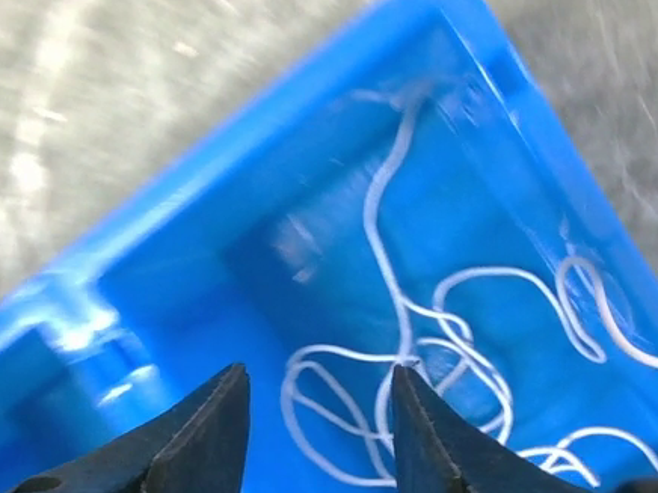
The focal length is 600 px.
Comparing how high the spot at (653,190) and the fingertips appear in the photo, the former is higher.
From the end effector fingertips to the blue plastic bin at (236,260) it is 150 millimeters.
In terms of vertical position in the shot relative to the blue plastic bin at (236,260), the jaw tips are further down.
